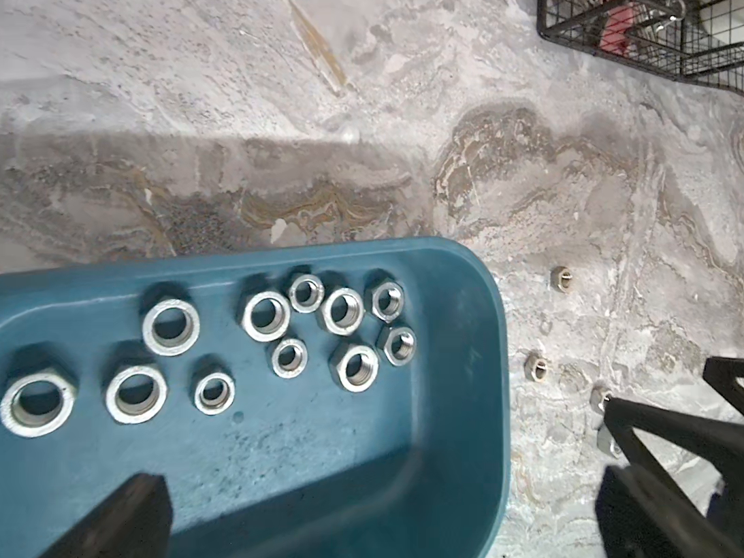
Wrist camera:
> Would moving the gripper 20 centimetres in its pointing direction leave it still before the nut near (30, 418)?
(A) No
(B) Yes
A
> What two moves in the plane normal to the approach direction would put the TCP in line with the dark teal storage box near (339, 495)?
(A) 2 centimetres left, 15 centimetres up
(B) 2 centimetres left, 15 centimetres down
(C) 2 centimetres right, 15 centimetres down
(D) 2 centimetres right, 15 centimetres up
B
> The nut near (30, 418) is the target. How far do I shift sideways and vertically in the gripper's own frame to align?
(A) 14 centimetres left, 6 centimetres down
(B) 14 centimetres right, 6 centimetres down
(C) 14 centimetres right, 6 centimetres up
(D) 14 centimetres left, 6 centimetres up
A
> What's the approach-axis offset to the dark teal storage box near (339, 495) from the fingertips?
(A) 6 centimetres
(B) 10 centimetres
B
